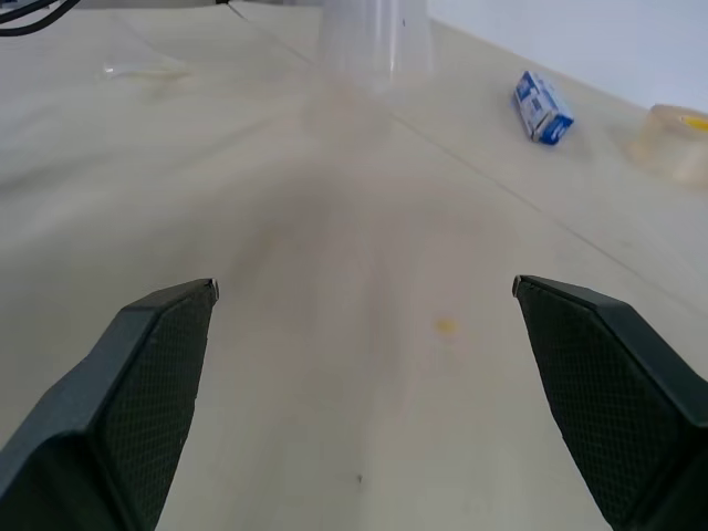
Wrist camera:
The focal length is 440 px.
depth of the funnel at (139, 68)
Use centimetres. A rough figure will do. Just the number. 48
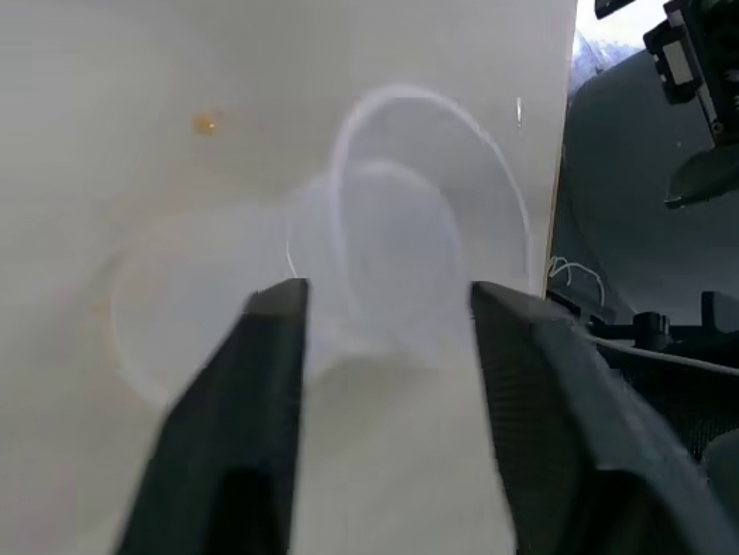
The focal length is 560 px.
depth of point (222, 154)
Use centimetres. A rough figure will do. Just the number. 24
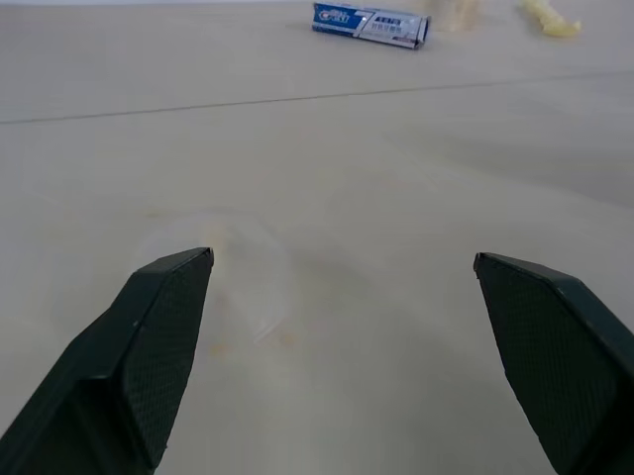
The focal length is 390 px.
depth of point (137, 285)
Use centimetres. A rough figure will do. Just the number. 7
